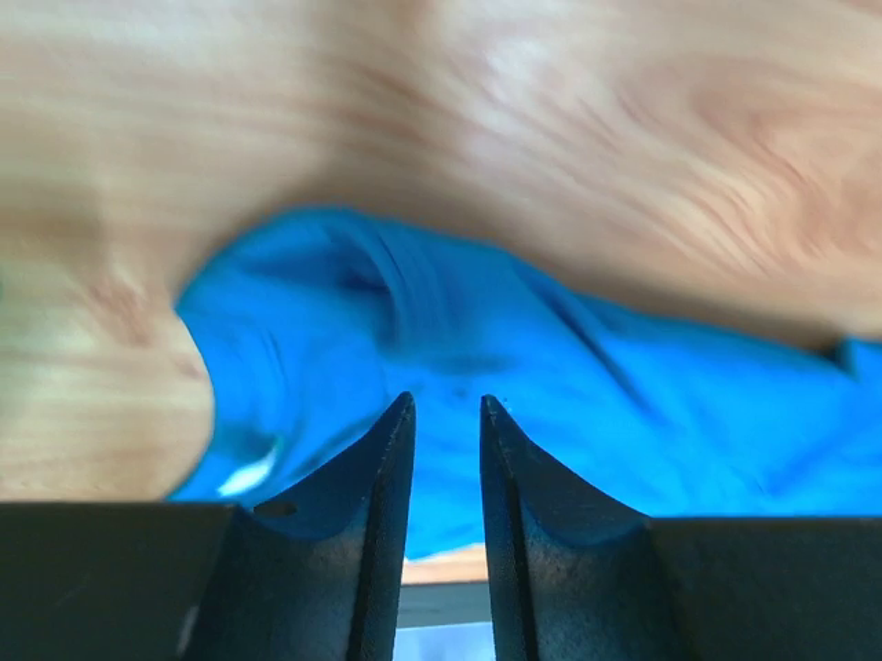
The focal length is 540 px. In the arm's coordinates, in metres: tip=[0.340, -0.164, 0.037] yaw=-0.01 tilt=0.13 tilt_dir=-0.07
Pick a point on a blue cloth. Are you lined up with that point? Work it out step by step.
Blue cloth: pixel (335, 310)
Spot straight below the gripper: (436, 341)
Gap right in the picture ≈ -0.028 m
Gap up in the picture ≈ 0.016 m
Picture right, in the arm's axes = (cos(yaw), sin(yaw)) = (cos(-0.01), sin(-0.01)) = (1.000, -0.010)
Picture up, in the arm's axes = (-sin(yaw), cos(yaw)) = (0.010, 1.000)
Move = gap right * picture right + gap up * picture up = -0.028 * (1.000, -0.010) + 0.016 * (0.010, 1.000) = (-0.028, 0.016) m
New position = tip + move = (0.340, -0.164) + (-0.028, 0.016) = (0.312, -0.148) m
Length of the move = sqrt((-0.028)^2 + 0.016^2) = 0.032 m
Lined up (within 0.02 m)? 0.032 >= 0.02, so no
